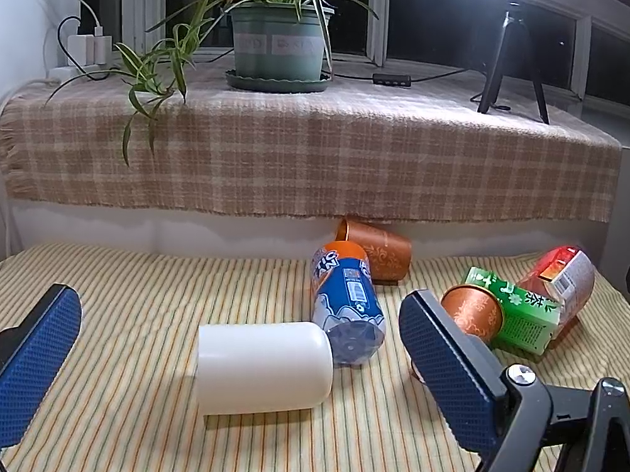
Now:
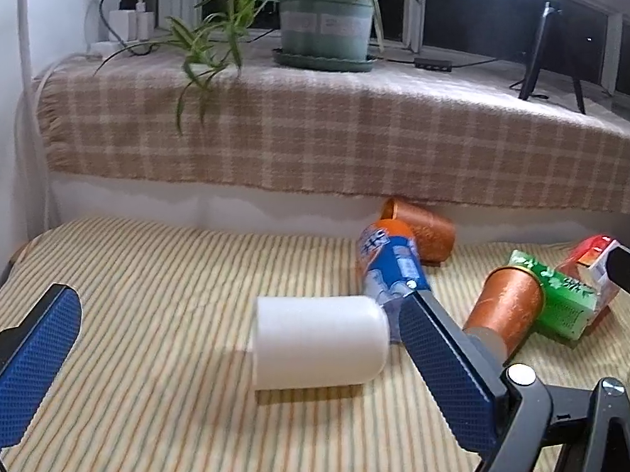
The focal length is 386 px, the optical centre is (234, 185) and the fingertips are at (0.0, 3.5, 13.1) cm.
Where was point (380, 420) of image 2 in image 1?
[330, 443]
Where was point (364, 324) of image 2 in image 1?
[308, 350]
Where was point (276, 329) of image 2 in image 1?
[221, 355]
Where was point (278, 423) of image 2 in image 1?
[225, 448]
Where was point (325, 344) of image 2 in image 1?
[265, 371]
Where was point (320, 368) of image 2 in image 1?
[268, 393]
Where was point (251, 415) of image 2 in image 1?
[199, 439]
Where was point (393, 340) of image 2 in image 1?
[342, 363]
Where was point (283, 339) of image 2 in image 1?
[230, 365]
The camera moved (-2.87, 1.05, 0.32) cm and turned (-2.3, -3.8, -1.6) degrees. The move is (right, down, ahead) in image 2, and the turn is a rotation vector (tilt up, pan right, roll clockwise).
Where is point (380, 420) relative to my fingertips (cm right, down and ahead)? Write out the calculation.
Match in image 1: (330, 443)
Lens distortion: too large to triangulate
Depth ≈ 24.7 cm
Right of the camera ≈ 11.5 cm
Down from the camera ≈ 18.5 cm
Offset = (right, down, depth) - fingertips = (11.5, 18.5, 24.7) - (0.0, 3.5, 13.1) = (11.5, 15.0, 11.6) cm
Would closing now pinch that exact spot? no
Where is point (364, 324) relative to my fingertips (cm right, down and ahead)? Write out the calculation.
Match in image 1: (308, 350)
Lens distortion: too large to triangulate
Depth ≈ 25.9 cm
Right of the camera ≈ 9.5 cm
Down from the camera ≈ 10.2 cm
Offset = (right, down, depth) - fingertips = (9.5, 10.2, 25.9) - (0.0, 3.5, 13.1) = (9.5, 6.7, 12.8) cm
Would closing now pinch that exact spot? no
